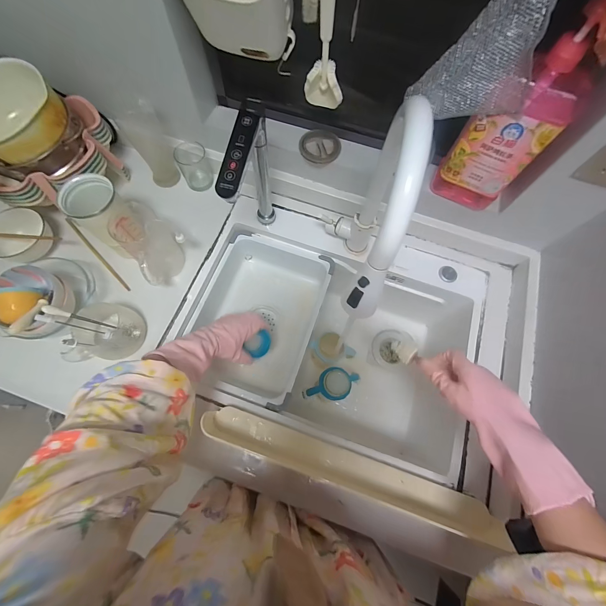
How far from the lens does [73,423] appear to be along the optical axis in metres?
0.289

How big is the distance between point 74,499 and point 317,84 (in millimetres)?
615

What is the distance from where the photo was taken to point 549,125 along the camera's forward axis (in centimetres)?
39.4

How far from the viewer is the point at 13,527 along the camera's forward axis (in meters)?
0.195

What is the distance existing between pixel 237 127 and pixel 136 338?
1.311 feet

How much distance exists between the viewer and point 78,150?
56.8 cm

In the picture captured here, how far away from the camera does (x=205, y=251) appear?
25.13 inches

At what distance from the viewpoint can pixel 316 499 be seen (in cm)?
49.3

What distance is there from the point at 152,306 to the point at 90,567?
44.6cm

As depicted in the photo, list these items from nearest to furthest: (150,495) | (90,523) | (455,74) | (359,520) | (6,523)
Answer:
(6,523)
(90,523)
(150,495)
(455,74)
(359,520)

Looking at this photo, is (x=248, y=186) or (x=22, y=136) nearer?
(x=22, y=136)

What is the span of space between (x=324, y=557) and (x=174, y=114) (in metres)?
0.778

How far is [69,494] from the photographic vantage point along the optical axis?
0.742 ft

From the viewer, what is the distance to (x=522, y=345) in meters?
0.540

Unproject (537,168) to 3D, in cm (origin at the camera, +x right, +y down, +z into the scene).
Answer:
(37.9, -21.7, 46.9)

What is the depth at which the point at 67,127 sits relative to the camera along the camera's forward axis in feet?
1.771

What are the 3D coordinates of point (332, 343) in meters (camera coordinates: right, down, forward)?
(0.061, 0.083, 0.599)

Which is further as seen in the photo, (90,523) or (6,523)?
(90,523)

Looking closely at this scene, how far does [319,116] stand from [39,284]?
2.073 ft

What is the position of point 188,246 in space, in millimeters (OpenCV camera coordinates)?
(-251, -123, 634)

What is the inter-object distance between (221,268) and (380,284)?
418 millimetres

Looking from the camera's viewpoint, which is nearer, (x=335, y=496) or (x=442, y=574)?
(x=335, y=496)

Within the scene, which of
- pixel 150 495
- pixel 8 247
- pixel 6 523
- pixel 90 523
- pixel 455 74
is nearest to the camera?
pixel 6 523
